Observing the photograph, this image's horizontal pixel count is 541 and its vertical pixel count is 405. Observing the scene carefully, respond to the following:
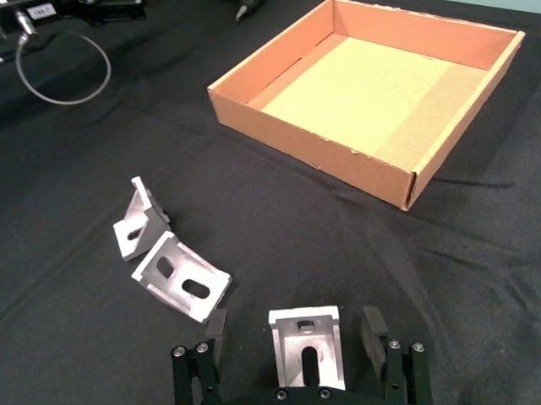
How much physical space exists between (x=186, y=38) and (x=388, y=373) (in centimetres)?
47.3

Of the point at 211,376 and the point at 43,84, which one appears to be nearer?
the point at 211,376

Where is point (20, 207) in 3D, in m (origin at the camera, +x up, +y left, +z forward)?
(-0.004, 0.228, 0.301)

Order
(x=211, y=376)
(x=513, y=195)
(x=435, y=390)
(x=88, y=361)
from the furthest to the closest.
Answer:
1. (x=513, y=195)
2. (x=88, y=361)
3. (x=435, y=390)
4. (x=211, y=376)

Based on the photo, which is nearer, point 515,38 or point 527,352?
point 527,352

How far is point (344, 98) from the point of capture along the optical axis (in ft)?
1.088

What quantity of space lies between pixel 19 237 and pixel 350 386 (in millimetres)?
284

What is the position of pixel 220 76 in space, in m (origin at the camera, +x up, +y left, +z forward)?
(0.150, 0.058, 0.390)

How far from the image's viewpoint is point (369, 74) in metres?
0.350

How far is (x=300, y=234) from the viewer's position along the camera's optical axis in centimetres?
24.6

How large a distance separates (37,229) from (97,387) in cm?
15.4

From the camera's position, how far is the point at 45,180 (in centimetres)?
31.9

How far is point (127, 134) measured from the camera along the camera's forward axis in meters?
0.346

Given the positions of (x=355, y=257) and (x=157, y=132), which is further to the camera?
(x=157, y=132)

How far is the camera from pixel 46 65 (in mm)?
461

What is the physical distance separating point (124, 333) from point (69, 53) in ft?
1.442

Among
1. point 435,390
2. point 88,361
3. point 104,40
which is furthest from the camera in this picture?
point 104,40

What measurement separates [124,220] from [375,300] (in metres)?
0.191

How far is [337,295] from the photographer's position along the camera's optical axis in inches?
8.48

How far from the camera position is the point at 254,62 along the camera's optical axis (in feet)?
1.084

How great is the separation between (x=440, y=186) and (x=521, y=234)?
0.061 m

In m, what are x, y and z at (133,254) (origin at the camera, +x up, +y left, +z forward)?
(-0.038, 0.102, 0.247)

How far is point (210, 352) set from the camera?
0.132 meters
